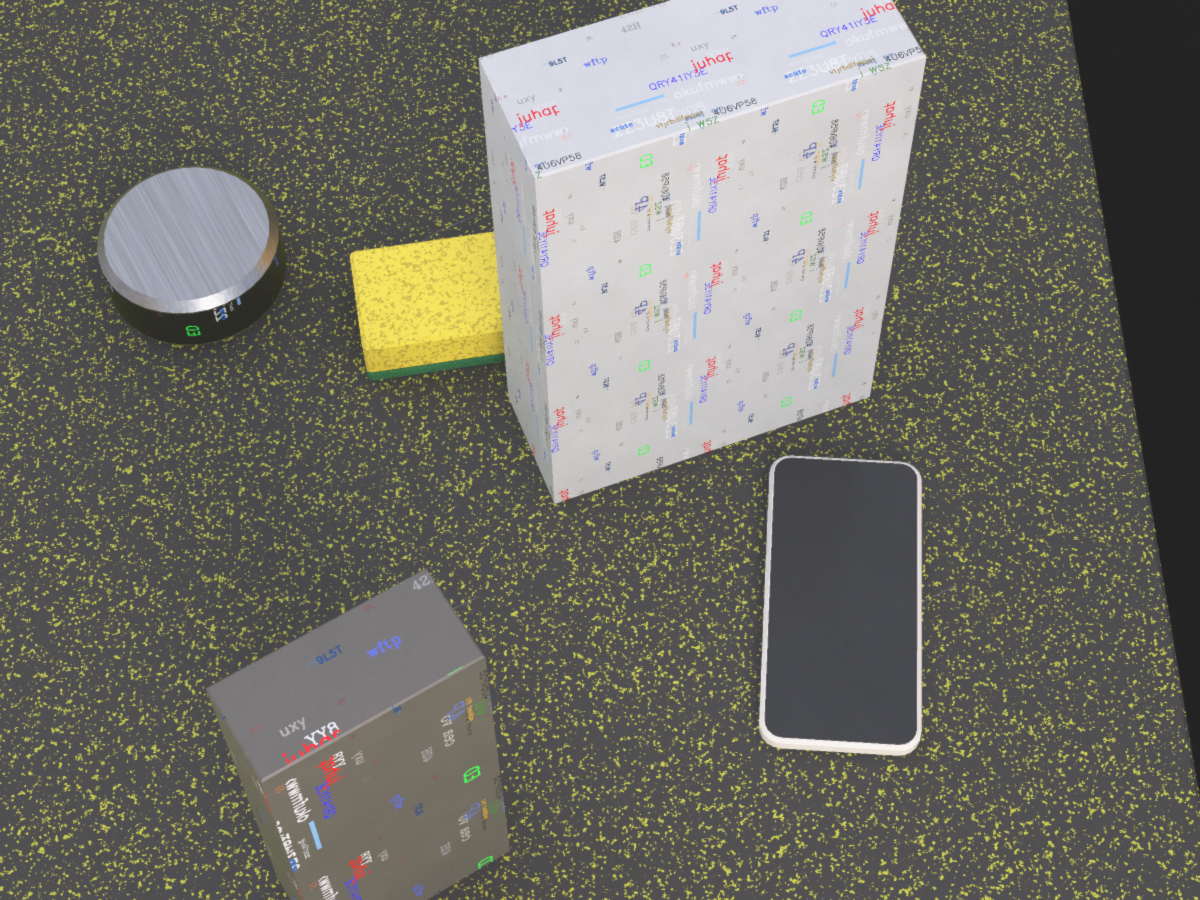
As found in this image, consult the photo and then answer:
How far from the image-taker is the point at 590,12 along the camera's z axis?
1178 millimetres

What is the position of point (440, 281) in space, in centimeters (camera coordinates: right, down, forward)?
(-7.4, -7.8, 105.8)

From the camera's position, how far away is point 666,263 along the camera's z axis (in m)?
0.901

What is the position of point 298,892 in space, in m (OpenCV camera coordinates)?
(-0.114, 0.168, 0.865)

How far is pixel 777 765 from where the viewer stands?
96.2cm

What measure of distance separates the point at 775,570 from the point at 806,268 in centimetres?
14.1

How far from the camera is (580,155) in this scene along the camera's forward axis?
82.8 cm

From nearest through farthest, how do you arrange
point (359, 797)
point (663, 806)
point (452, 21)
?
point (359, 797) → point (663, 806) → point (452, 21)

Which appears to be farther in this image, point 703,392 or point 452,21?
point 452,21

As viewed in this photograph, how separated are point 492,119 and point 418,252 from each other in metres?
0.207

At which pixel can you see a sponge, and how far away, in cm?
(428, 306), 105.1 cm

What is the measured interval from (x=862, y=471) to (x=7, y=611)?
384 mm

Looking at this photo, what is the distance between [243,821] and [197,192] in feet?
1.005

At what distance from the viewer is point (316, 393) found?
3.480 ft

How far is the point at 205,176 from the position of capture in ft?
3.551

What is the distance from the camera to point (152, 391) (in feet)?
3.485

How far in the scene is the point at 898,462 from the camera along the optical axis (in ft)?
3.375

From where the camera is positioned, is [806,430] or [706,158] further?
[806,430]
